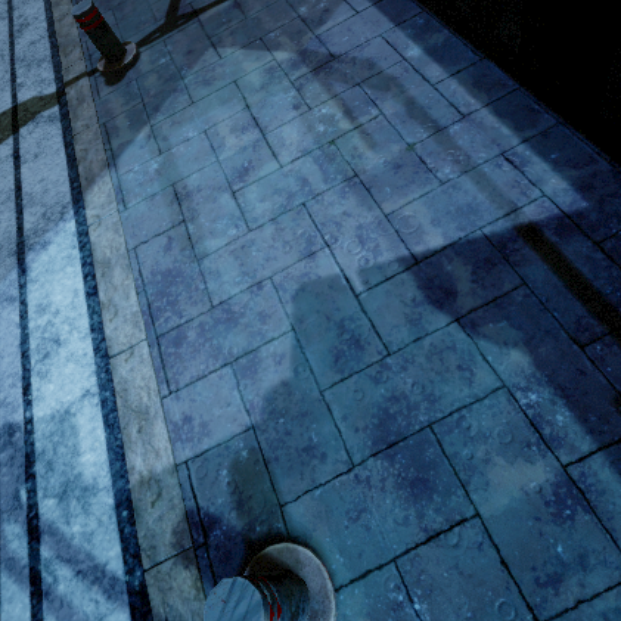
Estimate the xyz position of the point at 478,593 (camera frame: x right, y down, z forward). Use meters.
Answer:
(0.69, 1.15, 2.06)

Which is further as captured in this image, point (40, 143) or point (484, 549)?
point (40, 143)

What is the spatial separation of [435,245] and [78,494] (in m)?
2.50

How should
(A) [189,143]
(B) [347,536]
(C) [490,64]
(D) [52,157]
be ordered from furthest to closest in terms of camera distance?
(D) [52,157], (A) [189,143], (C) [490,64], (B) [347,536]

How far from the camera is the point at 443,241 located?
277 centimetres

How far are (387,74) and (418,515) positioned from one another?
304 centimetres

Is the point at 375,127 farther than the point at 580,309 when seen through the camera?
Yes

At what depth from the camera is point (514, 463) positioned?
2.21 meters

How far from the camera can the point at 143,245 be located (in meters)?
3.47

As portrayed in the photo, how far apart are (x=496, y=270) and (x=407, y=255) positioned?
500 millimetres

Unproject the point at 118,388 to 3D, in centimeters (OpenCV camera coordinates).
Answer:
(-118, 47, 297)

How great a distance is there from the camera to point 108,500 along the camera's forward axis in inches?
108

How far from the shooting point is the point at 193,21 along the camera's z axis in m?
4.67

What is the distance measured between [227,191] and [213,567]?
93.8 inches

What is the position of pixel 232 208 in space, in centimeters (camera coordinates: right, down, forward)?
(-57, -75, 337)

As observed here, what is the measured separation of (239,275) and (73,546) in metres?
1.75

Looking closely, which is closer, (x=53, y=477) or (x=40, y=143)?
(x=53, y=477)

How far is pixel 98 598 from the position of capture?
8.23 ft

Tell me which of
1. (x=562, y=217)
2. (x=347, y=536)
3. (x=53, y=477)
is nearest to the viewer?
(x=347, y=536)

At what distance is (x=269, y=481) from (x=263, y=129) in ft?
8.51

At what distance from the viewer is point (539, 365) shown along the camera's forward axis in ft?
7.69

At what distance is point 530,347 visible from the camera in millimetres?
2389

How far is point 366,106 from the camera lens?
11.2 ft
